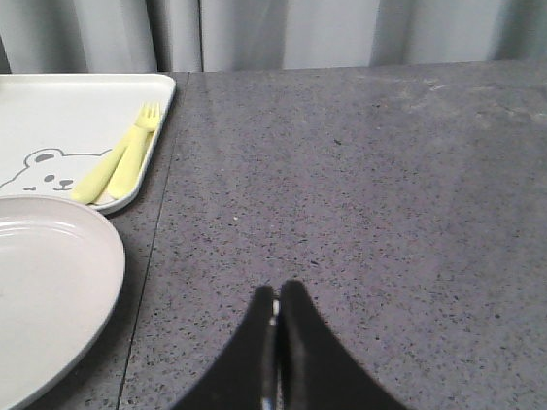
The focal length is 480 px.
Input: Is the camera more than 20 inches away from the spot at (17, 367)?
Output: Nope.
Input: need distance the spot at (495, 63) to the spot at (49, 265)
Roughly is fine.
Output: Approx. 24 inches.
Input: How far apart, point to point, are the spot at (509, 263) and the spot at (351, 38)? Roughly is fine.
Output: Approx. 16 inches.
